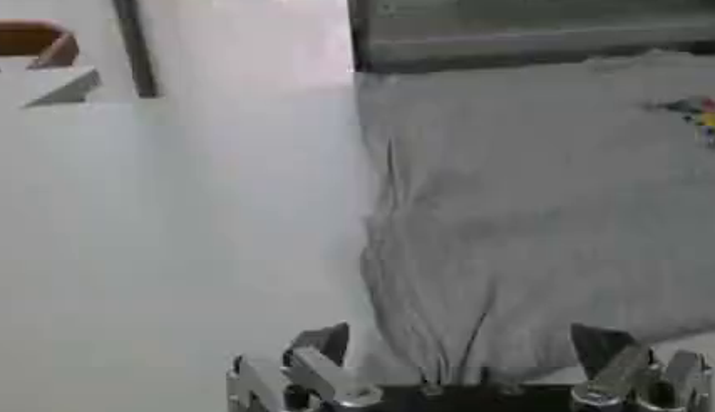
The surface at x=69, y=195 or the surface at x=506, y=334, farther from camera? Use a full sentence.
For the surface at x=69, y=195 versus the surface at x=506, y=334, the deeper object is the surface at x=69, y=195.
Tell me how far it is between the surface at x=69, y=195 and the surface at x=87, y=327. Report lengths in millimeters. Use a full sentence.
The segment joining the surface at x=69, y=195 and the surface at x=87, y=327 has a length of 178 millimetres.
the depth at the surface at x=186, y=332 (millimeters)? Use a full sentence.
The distance between the camera and the surface at x=186, y=332 comes out to 264 millimetres.
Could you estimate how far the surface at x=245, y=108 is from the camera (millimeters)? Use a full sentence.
The distance between the camera and the surface at x=245, y=108 comes out to 575 millimetres.
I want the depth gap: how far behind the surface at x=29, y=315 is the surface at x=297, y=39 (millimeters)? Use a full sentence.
From the camera, the surface at x=297, y=39 is more distant than the surface at x=29, y=315 by 1417 millimetres.
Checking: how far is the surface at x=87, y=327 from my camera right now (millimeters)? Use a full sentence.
The surface at x=87, y=327 has a depth from the camera of 275 millimetres.
